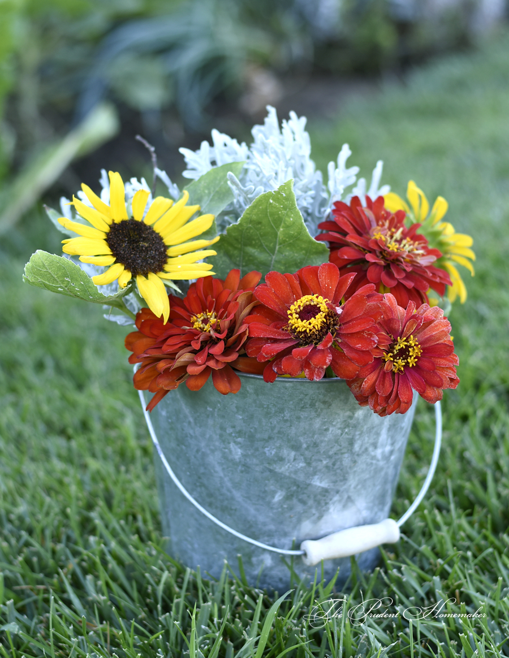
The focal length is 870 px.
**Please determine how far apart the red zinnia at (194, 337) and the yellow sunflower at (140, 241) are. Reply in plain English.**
The estimated distance from the yellow sunflower at (140, 241) to the red zinnia at (194, 337) is 7.1 cm.

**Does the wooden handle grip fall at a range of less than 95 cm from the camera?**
Yes.

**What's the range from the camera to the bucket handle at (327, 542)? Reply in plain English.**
The bucket handle at (327, 542) appears at a camera distance of 61.3 cm.

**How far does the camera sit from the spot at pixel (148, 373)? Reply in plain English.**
Relative to the camera, the spot at pixel (148, 373) sits at a depth of 57.3 cm.

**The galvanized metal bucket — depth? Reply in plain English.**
The distance from the camera to the galvanized metal bucket is 59.1 cm.

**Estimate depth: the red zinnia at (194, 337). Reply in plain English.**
Along the camera's viewing axis, the red zinnia at (194, 337) is 55.8 cm out.

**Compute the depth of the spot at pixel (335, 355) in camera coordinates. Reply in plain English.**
The scene depth at the spot at pixel (335, 355) is 54.2 cm.

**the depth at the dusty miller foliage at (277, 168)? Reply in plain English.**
The dusty miller foliage at (277, 168) sits 60.7 cm from the camera.

